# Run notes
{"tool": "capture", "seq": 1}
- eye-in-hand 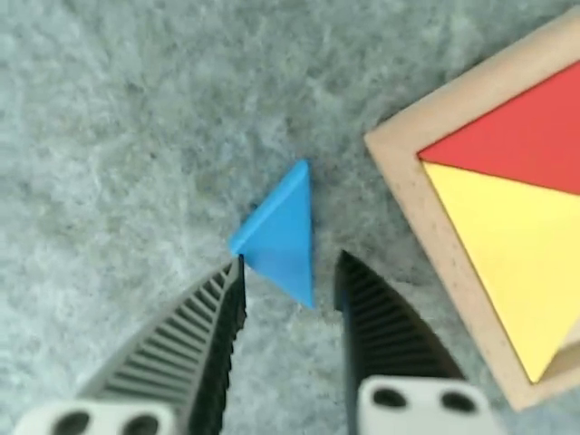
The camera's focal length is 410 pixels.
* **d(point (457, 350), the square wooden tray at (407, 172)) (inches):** 3
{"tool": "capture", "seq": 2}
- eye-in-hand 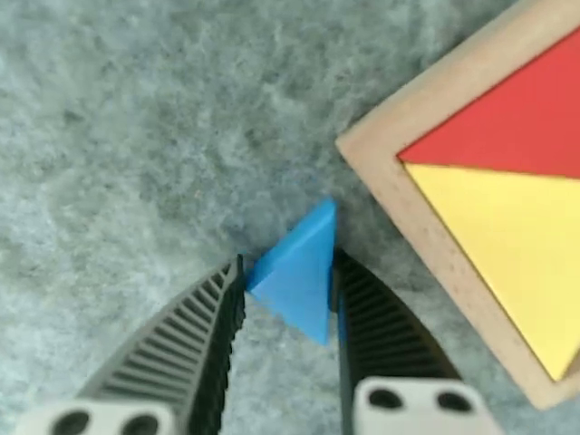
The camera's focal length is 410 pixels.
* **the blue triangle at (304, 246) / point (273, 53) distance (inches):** 2
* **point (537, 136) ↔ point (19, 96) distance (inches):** 5
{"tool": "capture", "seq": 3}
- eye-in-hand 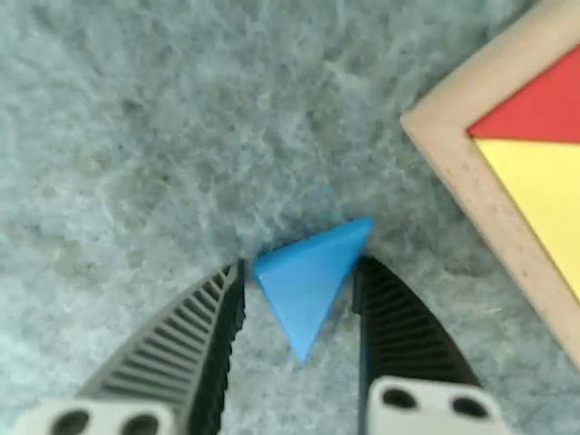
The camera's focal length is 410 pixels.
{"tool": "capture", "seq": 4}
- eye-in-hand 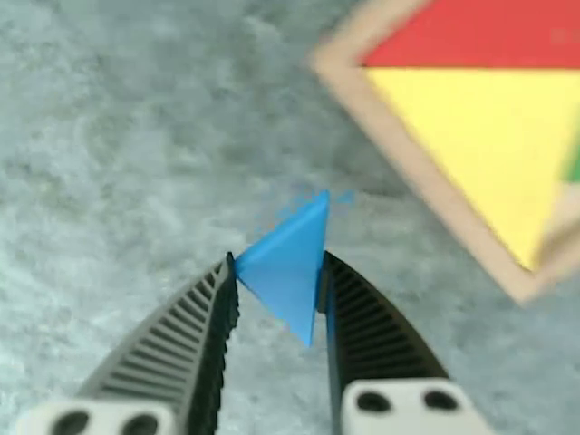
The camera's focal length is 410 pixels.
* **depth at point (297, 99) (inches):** 5
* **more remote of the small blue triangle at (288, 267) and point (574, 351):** point (574, 351)
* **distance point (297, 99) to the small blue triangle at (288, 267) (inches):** 2
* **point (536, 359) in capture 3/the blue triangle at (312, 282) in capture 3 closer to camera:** blue triangle at (312, 282) in capture 3
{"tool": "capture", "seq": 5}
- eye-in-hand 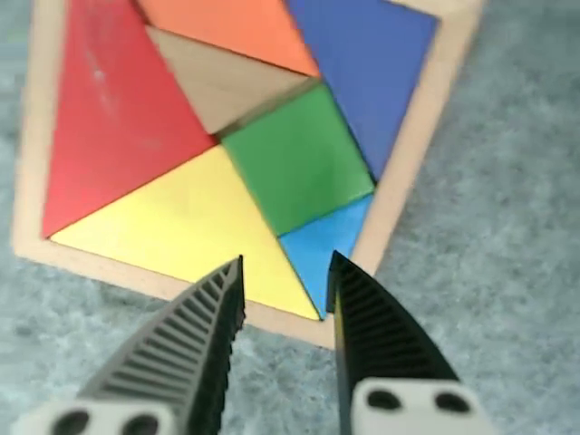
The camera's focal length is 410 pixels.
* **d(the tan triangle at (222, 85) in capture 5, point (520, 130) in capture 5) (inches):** 3
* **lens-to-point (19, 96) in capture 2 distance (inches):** 4
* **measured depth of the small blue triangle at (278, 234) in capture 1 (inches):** 4
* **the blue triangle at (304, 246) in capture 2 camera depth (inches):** 4
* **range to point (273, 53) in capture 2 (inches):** 4
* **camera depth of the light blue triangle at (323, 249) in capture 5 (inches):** 5
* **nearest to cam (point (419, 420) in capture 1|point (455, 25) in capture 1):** point (419, 420) in capture 1
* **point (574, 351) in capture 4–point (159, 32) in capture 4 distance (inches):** 8
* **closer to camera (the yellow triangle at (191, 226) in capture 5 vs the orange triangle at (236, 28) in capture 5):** orange triangle
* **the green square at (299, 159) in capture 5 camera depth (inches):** 5
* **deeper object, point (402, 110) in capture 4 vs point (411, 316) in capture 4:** point (411, 316) in capture 4
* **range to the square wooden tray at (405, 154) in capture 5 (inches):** 5
